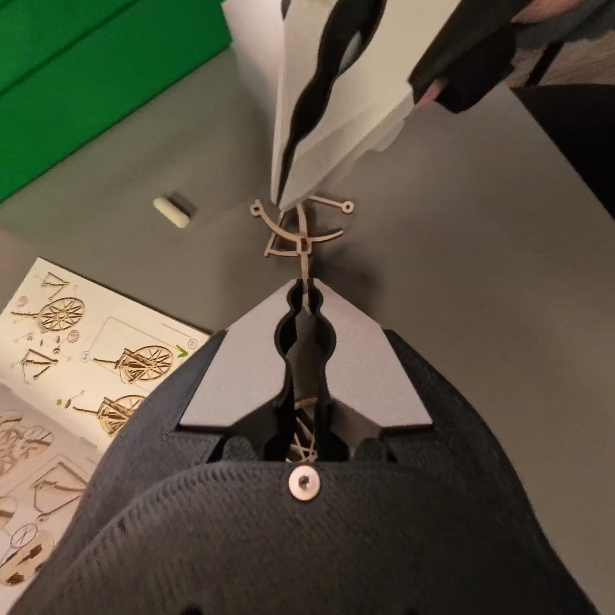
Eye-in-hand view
estimated depth of point 349,0: 9.0 centimeters
larger camera distance point 545,184 or point 555,406: point 545,184
camera-to-point 47,104 distance: 18.5 centimeters
dist point 48,112 to point 545,184: 33.5 centimeters
depth at point 242,312: 16.0 centimeters
point 242,312–point 349,0 distance: 14.2 centimeters
distance between point 555,406 and point 28,143: 38.0 centimeters
distance from camera to point 28,143: 19.7 centimeters
